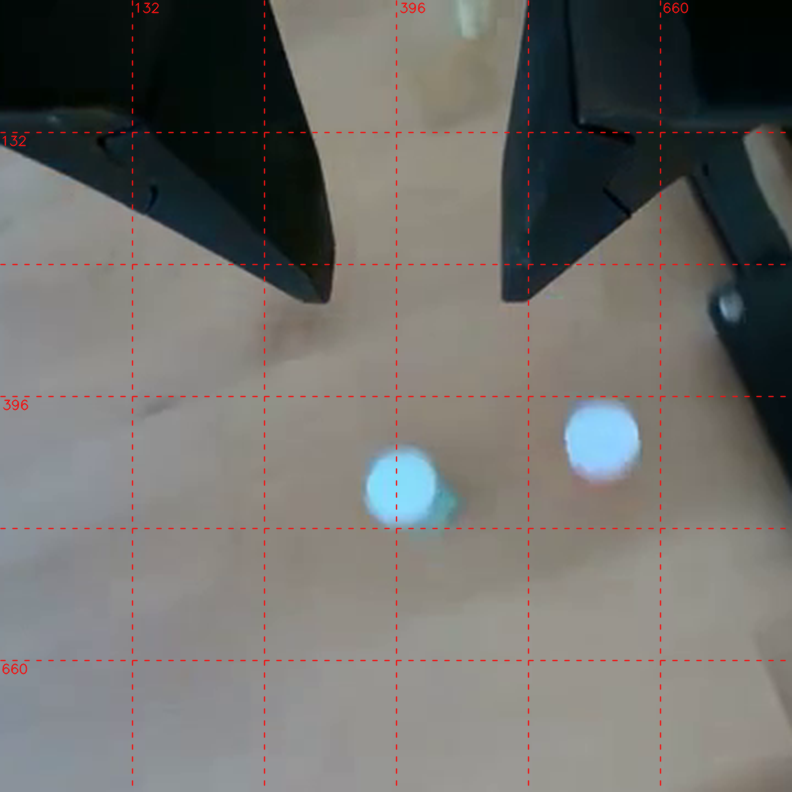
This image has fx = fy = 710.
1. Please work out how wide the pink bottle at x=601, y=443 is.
2.7 cm
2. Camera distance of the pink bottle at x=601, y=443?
25.9 cm
